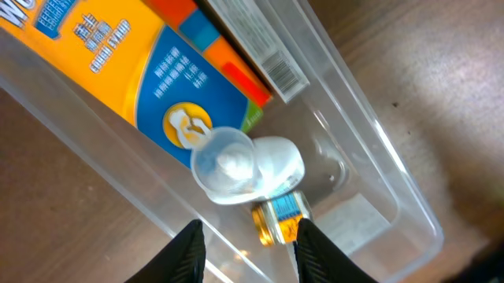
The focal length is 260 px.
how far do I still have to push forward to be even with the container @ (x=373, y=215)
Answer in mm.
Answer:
97 mm.
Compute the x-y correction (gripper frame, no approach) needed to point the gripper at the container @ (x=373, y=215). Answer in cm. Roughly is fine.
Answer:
10 cm right / 8 cm down.
